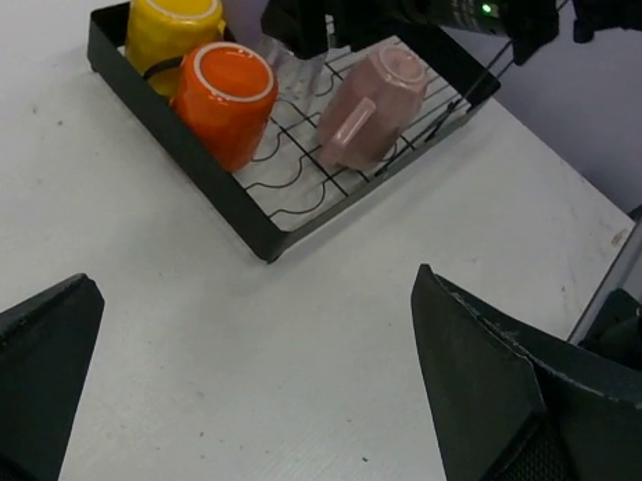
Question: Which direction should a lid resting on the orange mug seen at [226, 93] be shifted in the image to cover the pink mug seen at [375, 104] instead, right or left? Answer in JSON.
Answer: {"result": "right"}

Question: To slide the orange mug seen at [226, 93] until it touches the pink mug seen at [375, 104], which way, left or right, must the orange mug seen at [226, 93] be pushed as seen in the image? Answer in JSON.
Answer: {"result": "right"}

